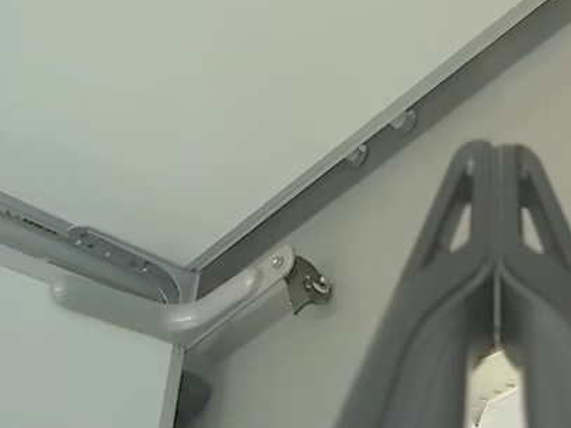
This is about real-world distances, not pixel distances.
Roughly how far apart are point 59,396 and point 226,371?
9.26 inches

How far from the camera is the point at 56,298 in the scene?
91.4 cm

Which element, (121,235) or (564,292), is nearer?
(564,292)

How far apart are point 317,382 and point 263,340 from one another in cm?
15.4

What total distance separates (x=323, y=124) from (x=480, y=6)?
0.826 feet

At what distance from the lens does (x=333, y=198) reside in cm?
101.7

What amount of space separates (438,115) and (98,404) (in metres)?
0.520

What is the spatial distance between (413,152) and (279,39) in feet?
0.786

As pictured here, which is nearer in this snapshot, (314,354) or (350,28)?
(350,28)

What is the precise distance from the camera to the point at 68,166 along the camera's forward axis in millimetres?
952

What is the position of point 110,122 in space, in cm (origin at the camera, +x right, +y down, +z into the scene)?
(-20.3, -11.2, 89.5)

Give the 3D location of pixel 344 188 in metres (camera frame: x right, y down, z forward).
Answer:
(0.083, -0.035, 1.002)

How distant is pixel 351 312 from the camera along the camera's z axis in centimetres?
86.7

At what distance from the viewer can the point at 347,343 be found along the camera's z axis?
0.846 metres

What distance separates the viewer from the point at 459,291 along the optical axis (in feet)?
0.255

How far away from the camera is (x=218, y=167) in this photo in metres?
0.944

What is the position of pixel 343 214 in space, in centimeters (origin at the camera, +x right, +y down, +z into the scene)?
(8.0, 0.1, 97.8)

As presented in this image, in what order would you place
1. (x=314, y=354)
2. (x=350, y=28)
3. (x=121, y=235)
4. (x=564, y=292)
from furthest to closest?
(x=121, y=235) > (x=314, y=354) > (x=350, y=28) > (x=564, y=292)

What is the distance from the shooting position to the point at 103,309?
937mm

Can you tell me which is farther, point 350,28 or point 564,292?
point 350,28

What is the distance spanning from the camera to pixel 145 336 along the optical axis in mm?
971

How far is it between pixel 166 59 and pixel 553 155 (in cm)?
44.7

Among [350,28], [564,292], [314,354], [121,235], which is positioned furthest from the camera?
[121,235]
